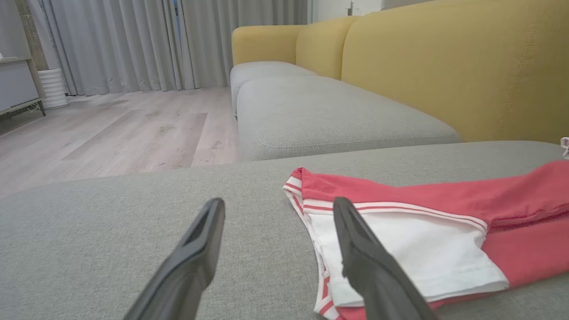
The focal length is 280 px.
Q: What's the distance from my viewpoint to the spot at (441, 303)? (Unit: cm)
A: 18.9 cm.
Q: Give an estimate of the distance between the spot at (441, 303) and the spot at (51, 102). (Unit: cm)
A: 346.4 cm.
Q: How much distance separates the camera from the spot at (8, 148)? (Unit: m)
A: 1.621 m.
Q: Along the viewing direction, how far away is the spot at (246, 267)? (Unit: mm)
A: 225 mm.
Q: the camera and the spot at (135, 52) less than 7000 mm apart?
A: Yes.
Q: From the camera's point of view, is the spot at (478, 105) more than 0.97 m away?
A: No.
